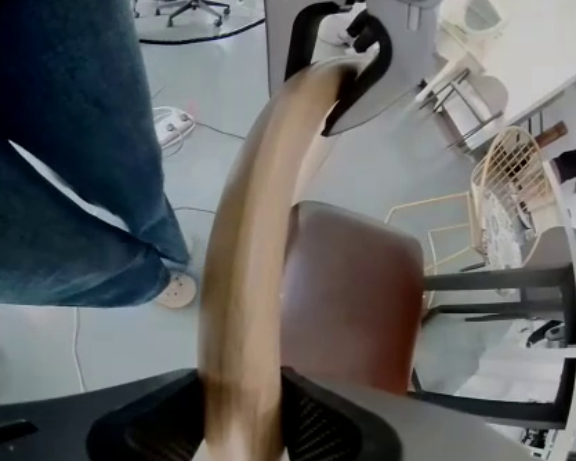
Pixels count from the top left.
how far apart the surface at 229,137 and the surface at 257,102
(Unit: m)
0.297 m

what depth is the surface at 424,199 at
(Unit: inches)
50.2 in

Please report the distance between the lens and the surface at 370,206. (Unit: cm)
106.0 cm

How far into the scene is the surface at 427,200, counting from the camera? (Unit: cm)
126.2 cm

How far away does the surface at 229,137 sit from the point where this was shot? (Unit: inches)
35.6 in

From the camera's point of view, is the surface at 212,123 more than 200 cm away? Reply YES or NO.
NO

